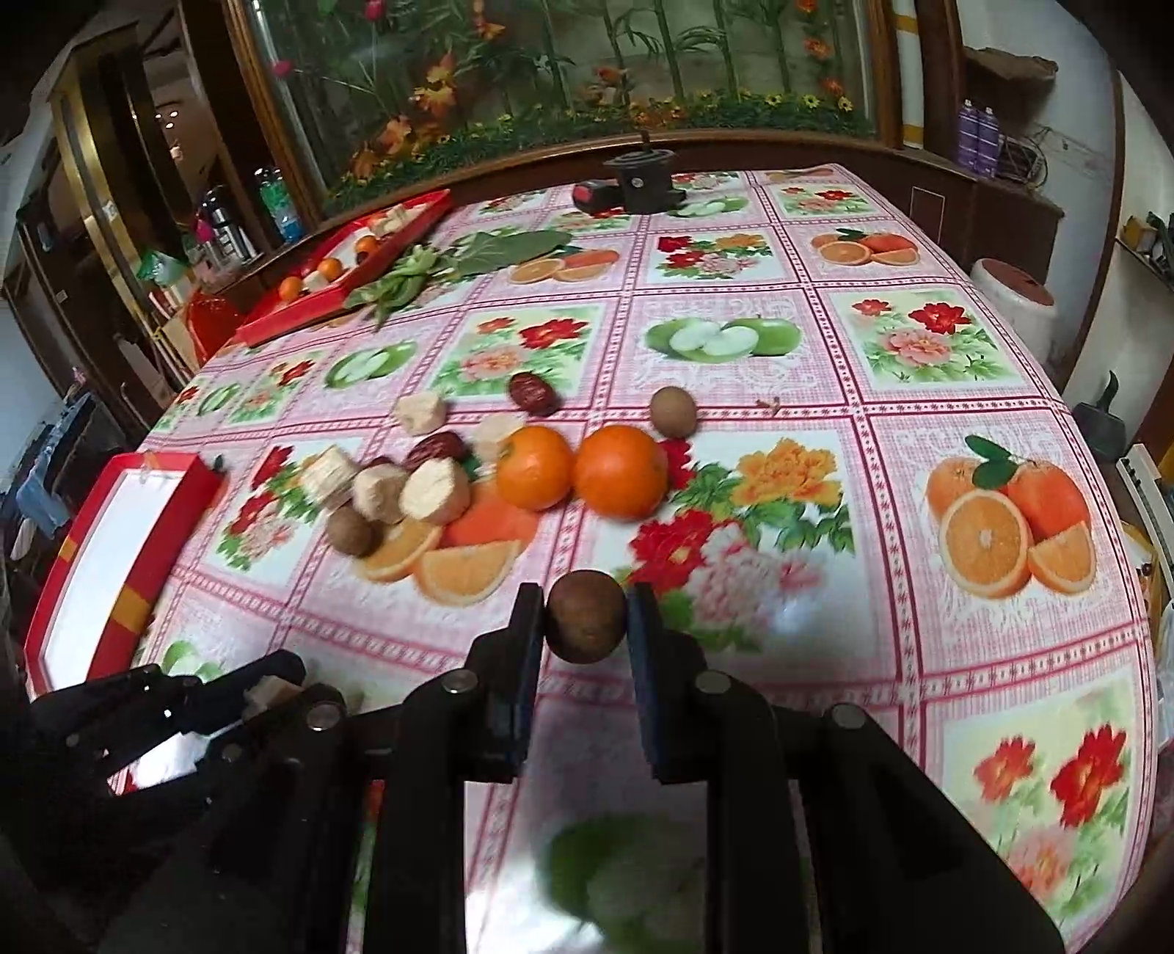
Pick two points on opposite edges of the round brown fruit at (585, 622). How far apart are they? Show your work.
Real span ≈ 2.4 cm
Opposite edges: (583, 665), (588, 570)
Span in the image = √((588 − 583)² + (665 − 570)²) = 95 px
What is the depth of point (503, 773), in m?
0.063
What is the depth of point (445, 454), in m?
0.169
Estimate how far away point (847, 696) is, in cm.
9.2
